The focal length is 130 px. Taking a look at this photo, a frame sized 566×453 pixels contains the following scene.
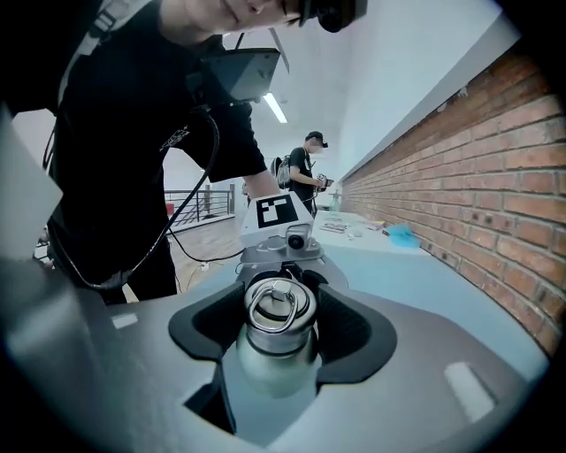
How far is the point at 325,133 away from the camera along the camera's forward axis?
333.4 centimetres

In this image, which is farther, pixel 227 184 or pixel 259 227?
pixel 227 184

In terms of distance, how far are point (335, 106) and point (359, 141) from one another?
6.501ft

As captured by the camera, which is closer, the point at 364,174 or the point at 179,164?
the point at 364,174

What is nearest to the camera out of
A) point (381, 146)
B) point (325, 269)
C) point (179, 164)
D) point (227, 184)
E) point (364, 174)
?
point (325, 269)

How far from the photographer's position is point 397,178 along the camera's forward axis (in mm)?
748

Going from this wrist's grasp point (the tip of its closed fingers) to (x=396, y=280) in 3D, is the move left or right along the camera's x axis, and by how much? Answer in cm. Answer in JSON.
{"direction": "right", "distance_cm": 34.6}

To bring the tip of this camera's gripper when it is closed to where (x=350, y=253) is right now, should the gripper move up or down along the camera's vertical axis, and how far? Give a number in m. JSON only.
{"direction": "down", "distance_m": 0.071}

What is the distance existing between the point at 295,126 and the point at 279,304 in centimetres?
450.9

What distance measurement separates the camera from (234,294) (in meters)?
0.08

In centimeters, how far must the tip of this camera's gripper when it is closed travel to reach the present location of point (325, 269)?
7.2

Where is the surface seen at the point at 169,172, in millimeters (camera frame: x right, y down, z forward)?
(-2945, -1340, 2770)

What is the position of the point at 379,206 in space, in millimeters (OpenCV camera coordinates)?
(890, -153, 1065)

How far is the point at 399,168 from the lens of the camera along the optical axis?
0.71m

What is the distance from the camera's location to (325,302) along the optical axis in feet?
0.25

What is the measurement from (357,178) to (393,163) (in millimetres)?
1140

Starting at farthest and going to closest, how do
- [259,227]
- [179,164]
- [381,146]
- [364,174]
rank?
[179,164]
[364,174]
[381,146]
[259,227]

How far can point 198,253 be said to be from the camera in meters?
1.93

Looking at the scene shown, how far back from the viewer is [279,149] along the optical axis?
12.385ft

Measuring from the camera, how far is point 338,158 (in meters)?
3.34

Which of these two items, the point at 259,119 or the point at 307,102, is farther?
the point at 259,119

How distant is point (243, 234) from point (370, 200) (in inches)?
62.19

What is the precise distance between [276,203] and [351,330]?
16.8 centimetres

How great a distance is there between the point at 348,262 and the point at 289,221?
38.9 cm

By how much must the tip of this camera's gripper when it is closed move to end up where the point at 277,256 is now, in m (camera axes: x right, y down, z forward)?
(0.001, -0.012, 0.060)

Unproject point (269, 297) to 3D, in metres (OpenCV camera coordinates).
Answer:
(-0.008, 0.048, 0.081)

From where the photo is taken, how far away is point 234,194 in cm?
411.7
